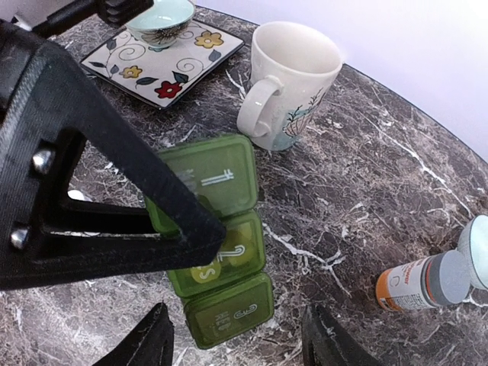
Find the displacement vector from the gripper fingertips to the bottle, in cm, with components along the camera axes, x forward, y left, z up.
(7.9, -17.3, -3.4)

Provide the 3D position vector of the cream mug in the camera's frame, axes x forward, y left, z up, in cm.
(27.4, -6.7, 14.1)

